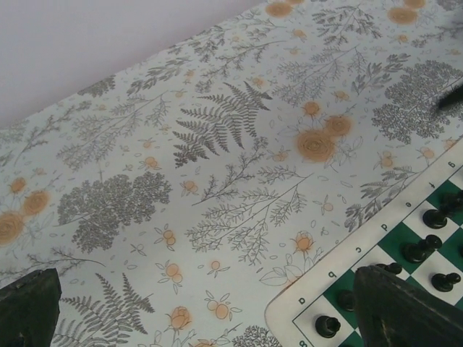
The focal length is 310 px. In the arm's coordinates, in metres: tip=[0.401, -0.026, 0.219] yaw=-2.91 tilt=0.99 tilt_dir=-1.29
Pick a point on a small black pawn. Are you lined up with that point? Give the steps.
Small black pawn: at (443, 281)
Spot straight below the gripper: (227, 336)
Error right in the picture ≈ 0.190 m
Error up in the picture ≈ 0.038 m
Picture right, in the arm's axes = (cos(yaw), sin(yaw)) = (cos(-2.91), sin(-2.91)) = (-0.973, -0.230)
Picture up, in the arm's axes = (-sin(yaw), cos(yaw)) = (0.230, -0.973)
Move = error right × picture right + error up × picture up = 0.190 × (-0.973, -0.230) + 0.038 × (0.230, -0.973) = (-0.176, -0.081) m
New position = tip + move = (0.401, -0.026) + (-0.176, -0.081) = (0.225, -0.107) m
Length of the move = √((-0.176)² + (-0.081)²) = 0.194 m
Lined up (within 0.02 m)? 0.194 ≥ 0.02, so no
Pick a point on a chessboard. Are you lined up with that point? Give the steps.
Chessboard: at (430, 238)
Spot straight below the gripper: (227, 336)
Error right in the picture ≈ 0.176 m
Error up in the picture ≈ 0.067 m
Picture right, in the arm's axes = (cos(yaw), sin(yaw)) = (cos(-2.91), sin(-2.91)) = (-0.973, -0.230)
Picture up, in the arm's axes = (-sin(yaw), cos(yaw)) = (0.230, -0.973)
Move = error right × picture right + error up × picture up = 0.176 × (-0.973, -0.230) + 0.067 × (0.230, -0.973) = (-0.156, -0.106) m
New position = tip + move = (0.401, -0.026) + (-0.156, -0.106) = (0.245, -0.132) m
Length of the move = √((-0.156)² + (-0.106)²) = 0.189 m
Lined up (within 0.02 m)? 0.189 ≥ 0.02, so no
